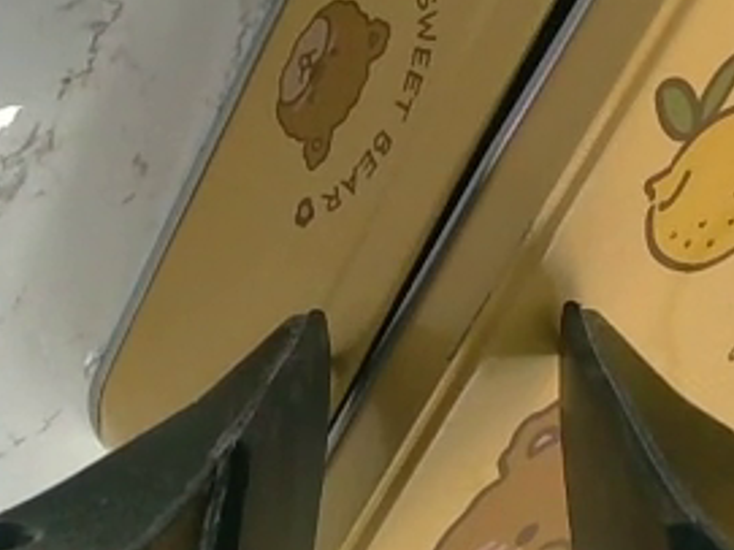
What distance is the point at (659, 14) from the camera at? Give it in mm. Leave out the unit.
128

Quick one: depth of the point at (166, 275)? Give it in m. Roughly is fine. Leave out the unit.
0.19

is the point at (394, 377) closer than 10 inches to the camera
Yes.

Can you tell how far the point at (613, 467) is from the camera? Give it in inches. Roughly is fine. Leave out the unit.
4

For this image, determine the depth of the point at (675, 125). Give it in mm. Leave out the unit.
139

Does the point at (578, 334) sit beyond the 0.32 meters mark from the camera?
No.

